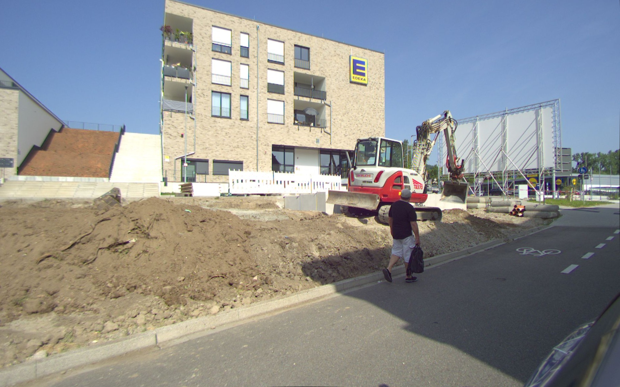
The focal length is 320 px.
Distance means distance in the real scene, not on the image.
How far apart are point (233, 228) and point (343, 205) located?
488 centimetres

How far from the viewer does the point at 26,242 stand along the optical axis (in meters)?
4.79

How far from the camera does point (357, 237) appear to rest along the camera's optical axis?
288 inches

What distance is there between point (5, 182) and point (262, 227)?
74.8ft

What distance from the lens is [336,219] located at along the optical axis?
8.97 m

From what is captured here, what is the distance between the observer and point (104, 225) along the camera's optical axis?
523 cm

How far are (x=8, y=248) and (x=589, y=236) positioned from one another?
15.0 m

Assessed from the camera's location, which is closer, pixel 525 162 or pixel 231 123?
pixel 525 162

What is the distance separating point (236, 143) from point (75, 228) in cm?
2697

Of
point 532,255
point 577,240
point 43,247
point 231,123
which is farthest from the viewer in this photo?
point 231,123

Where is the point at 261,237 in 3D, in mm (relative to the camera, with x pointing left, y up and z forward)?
(876, -905, 6269)

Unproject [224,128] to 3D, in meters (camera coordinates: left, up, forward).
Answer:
(7.85, 5.70, 31.04)

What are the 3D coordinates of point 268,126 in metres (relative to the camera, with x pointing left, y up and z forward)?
(3.81, 6.23, 32.98)

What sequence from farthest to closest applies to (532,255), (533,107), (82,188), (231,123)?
1. (231,123)
2. (82,188)
3. (533,107)
4. (532,255)

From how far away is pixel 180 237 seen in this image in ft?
18.4

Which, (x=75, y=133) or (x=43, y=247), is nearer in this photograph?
(x=43, y=247)

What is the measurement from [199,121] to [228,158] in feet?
13.8

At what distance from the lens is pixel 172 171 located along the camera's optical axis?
2890 centimetres

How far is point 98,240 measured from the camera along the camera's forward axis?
5003 millimetres

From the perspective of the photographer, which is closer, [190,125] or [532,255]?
[532,255]

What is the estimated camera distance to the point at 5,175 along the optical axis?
78.7 feet

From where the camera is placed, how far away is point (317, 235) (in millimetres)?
6682

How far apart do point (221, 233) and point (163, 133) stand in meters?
25.7
